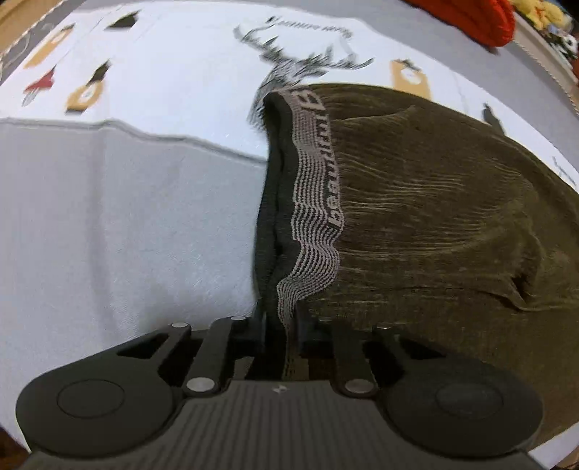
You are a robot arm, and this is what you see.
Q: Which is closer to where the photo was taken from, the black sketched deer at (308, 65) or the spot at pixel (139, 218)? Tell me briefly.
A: The spot at pixel (139, 218) is nearer the lens.
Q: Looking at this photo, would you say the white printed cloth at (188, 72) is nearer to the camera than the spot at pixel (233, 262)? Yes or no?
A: No
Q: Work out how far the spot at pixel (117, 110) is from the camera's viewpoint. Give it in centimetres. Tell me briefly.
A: The camera is 21.3 cm from the spot at pixel (117, 110).
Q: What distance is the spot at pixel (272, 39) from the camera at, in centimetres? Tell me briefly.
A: Roughly 27.0 cm from the viewpoint.
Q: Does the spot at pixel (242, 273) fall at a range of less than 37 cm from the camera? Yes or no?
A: Yes
